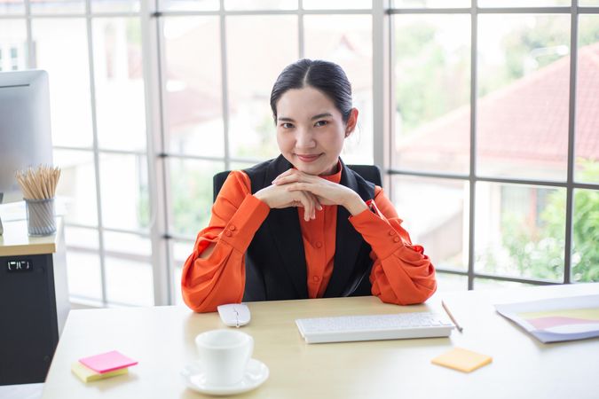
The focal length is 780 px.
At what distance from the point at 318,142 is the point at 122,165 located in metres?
9.44

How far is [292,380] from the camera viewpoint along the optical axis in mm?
1490

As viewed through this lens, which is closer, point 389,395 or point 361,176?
point 389,395

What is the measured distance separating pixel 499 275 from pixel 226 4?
155 cm

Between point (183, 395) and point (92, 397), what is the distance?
165 mm

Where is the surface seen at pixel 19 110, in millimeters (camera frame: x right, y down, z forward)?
(-887, -283, 2490)

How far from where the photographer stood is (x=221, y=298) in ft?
6.25

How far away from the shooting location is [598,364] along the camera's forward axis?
61.7 inches

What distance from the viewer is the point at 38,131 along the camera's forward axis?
2547 millimetres

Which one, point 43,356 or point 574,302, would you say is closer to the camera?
point 574,302

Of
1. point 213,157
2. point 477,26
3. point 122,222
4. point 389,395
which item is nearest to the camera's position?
point 389,395

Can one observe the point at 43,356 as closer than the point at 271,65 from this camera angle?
Yes

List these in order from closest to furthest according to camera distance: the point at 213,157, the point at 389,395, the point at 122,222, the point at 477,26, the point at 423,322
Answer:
1. the point at 389,395
2. the point at 423,322
3. the point at 477,26
4. the point at 213,157
5. the point at 122,222

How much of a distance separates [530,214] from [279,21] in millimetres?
4379

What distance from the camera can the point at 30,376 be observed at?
252cm

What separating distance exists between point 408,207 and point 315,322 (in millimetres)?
9862

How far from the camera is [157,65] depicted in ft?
11.2

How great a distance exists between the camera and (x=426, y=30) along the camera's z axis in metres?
11.0

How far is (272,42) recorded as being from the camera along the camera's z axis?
5441 millimetres

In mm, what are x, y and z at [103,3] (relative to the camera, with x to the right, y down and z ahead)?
(-920, -918, 3682)

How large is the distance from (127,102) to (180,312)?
8.93 ft

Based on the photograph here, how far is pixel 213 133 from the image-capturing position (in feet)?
35.2

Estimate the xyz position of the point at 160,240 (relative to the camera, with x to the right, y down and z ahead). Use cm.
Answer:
(-64, 19, 358)
